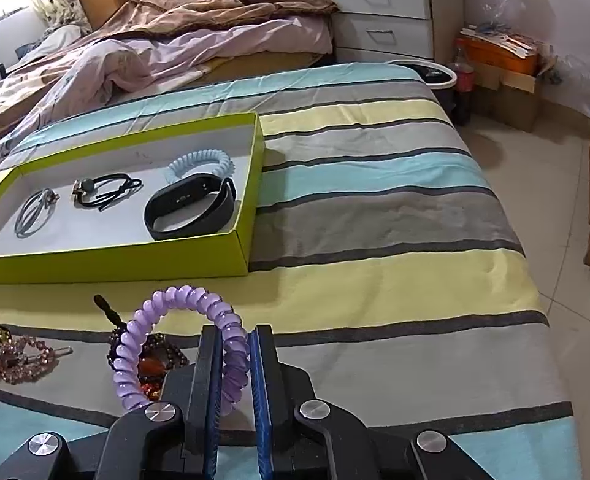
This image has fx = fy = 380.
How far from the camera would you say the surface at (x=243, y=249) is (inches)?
8.2

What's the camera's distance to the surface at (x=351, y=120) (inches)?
13.1

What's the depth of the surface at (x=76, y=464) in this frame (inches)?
2.1

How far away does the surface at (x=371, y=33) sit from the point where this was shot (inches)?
45.4

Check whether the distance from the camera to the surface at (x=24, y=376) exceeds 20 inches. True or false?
False.

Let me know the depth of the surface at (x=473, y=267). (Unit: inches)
7.7

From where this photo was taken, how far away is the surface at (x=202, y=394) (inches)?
3.1

